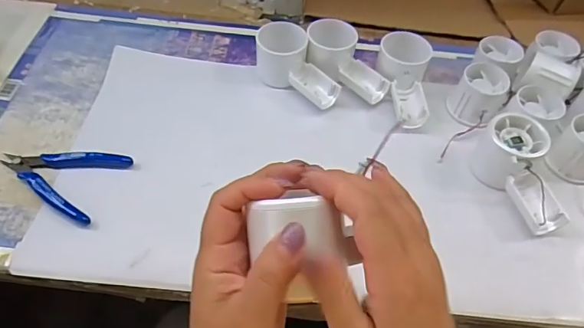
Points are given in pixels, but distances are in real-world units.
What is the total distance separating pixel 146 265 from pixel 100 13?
381 millimetres

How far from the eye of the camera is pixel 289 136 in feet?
1.605

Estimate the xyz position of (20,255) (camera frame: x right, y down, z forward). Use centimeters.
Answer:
(-23.4, 7.9, 37.4)

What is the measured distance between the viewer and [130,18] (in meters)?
0.585

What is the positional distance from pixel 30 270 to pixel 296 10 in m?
0.450

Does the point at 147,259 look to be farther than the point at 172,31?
No

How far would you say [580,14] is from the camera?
2.237 feet

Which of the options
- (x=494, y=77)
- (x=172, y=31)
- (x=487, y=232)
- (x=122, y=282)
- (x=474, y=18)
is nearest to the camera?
(x=122, y=282)

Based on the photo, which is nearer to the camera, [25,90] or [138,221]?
[138,221]

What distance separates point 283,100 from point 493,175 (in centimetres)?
24.2

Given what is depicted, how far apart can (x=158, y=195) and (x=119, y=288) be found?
0.307 ft

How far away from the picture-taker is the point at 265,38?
1.636 feet

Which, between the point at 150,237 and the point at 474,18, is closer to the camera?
the point at 150,237

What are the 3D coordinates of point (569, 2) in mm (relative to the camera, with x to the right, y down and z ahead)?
(438, -254, 686)

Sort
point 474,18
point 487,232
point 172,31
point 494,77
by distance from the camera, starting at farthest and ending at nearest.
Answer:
point 474,18 > point 172,31 > point 494,77 > point 487,232

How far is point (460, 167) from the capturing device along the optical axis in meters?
0.460

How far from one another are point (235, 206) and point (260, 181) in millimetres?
21

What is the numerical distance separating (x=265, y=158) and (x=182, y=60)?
168 mm

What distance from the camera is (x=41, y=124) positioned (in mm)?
467

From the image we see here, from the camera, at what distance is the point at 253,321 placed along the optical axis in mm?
227

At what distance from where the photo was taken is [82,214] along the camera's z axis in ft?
1.306

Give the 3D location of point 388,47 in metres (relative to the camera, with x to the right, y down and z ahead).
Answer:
(0.112, -0.136, 0.508)

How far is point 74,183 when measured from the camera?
41.7 cm
